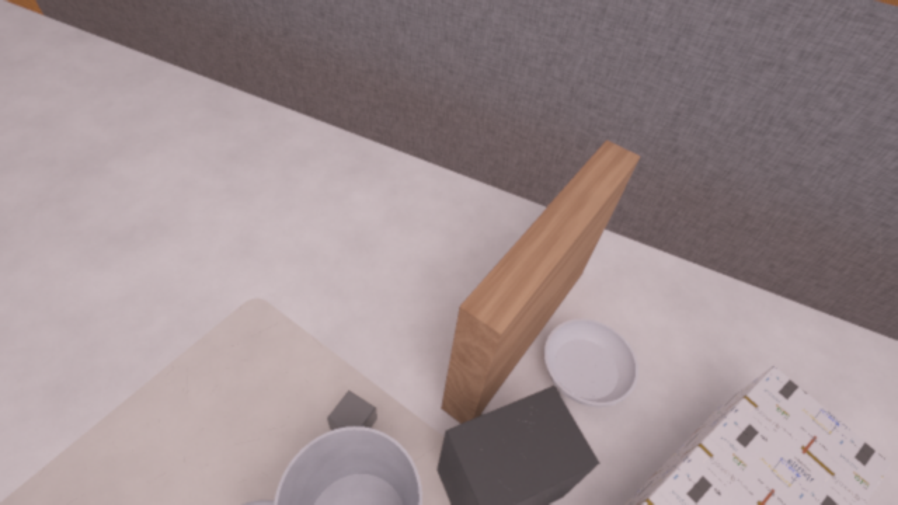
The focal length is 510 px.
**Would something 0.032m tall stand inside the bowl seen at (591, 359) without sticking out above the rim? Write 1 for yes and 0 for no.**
0

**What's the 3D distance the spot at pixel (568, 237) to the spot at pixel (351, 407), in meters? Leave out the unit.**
0.213

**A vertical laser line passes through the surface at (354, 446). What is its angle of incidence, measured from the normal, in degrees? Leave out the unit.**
85

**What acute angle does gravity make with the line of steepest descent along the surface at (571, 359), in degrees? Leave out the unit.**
90

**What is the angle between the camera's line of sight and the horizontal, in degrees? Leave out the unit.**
51

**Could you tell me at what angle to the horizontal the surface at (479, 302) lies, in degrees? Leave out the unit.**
0

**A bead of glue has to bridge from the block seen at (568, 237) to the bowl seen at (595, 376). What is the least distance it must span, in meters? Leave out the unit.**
0.010

